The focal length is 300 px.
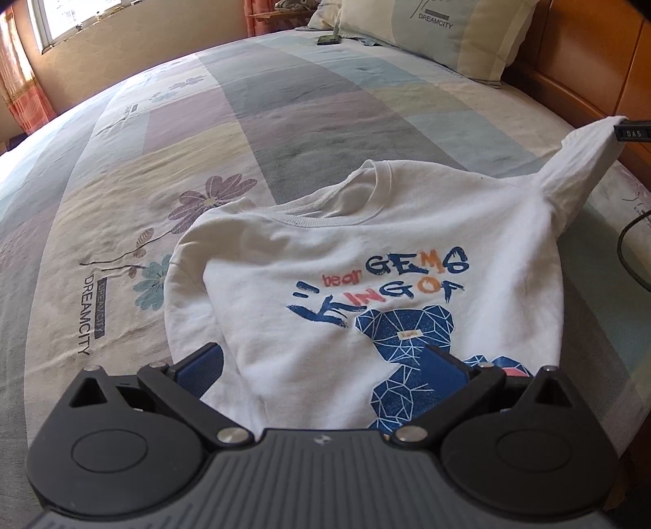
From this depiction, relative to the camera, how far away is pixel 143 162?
39.6 cm

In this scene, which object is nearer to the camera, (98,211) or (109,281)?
(109,281)

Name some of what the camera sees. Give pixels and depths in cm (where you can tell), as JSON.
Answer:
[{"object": "white sweatshirt", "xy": [326, 252], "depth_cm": 24.5}, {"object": "patchwork bedsheet", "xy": [204, 143], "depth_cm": 40.7}, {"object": "black cable", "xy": [619, 246]}]

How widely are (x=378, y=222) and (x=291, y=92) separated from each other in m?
0.38

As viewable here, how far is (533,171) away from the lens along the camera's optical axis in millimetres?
346

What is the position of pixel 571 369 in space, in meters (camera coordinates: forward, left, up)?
(0.192, -0.220, -0.083)

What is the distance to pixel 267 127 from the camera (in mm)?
417

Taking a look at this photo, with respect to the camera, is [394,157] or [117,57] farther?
[117,57]

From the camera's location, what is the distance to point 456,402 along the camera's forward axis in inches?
2.78

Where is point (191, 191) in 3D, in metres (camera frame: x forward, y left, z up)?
(0.342, 0.162, 0.103)

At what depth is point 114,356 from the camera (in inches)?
8.69

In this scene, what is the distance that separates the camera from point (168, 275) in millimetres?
237

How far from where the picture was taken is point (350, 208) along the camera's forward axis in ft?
0.98

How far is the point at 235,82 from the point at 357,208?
524 millimetres

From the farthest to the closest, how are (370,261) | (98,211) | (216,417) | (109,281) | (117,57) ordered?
1. (117,57)
2. (98,211)
3. (109,281)
4. (370,261)
5. (216,417)

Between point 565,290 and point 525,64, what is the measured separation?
2.331 ft

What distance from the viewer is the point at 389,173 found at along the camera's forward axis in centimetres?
30.4

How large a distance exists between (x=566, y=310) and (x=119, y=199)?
0.56m
